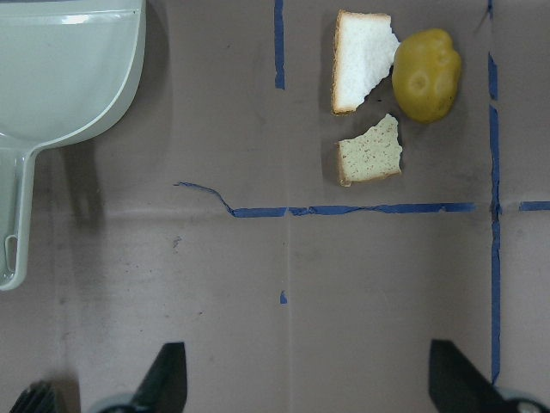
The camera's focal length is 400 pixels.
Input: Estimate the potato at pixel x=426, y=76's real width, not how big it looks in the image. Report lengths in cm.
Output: 6.5
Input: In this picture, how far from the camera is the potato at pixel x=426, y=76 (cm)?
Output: 38.9
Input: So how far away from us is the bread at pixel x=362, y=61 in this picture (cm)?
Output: 42.2
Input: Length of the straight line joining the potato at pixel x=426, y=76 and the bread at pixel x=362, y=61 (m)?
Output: 0.070
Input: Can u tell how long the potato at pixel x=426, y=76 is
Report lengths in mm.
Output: 92
